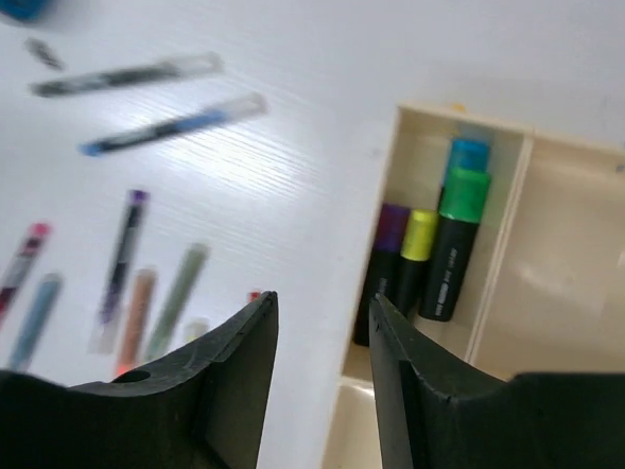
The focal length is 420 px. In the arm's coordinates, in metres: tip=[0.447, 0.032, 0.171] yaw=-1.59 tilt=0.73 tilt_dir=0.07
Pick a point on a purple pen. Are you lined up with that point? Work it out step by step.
Purple pen: at (103, 336)
Where the gripper would land if it went straight down: (350, 241)
Error right in the picture ~ -0.204 m
Error up in the picture ~ -0.082 m
Picture right, in the arm's axes = (cos(yaw), sin(yaw)) = (cos(-1.59), sin(-1.59)) = (-0.019, -1.000)
Picture up, in the arm's axes = (-sin(yaw), cos(yaw)) = (1.000, -0.019)
Move = error right * picture right + error up * picture up = -0.204 * (-0.019, -1.000) + (-0.082) * (1.000, -0.019) = (-0.078, 0.206) m
Target = tip + move = (0.447, 0.032) + (-0.078, 0.206) = (0.369, 0.238) m
Distance to move = sqrt((-0.078)**2 + 0.206**2) = 0.220 m
Lined up (within 0.02 m)? 0.220 >= 0.02, so no
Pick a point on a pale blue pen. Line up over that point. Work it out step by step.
Pale blue pen: at (49, 288)
Where the gripper would land if it went straight down: (350, 241)
Error right in the picture ~ -0.247 m
Error up in the picture ~ -0.041 m
Picture right, in the arm's axes = (cos(yaw), sin(yaw)) = (cos(-1.59), sin(-1.59)) = (-0.019, -1.000)
Picture up, in the arm's axes = (-sin(yaw), cos(yaw)) = (1.000, -0.019)
Move = error right * picture right + error up * picture up = -0.247 * (-0.019, -1.000) + (-0.041) * (1.000, -0.019) = (-0.036, 0.248) m
Target = tip + move = (0.447, 0.032) + (-0.036, 0.248) = (0.411, 0.280) m
Distance to move = sqrt((-0.036)**2 + 0.248**2) = 0.251 m
Already lined up (within 0.02 m)? 0.251 >= 0.02, so no
